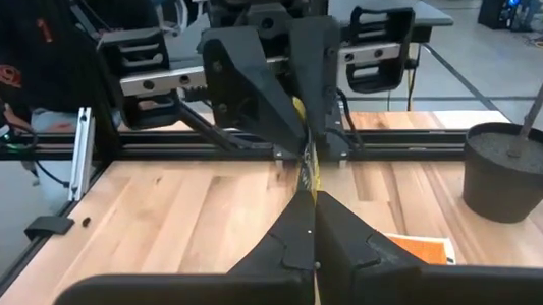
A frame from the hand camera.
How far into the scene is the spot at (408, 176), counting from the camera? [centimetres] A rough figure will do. Around 52 centimetres.
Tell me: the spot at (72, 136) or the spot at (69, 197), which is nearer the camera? The spot at (69, 197).
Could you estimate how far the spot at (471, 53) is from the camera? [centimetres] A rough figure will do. Around 342 centimetres.
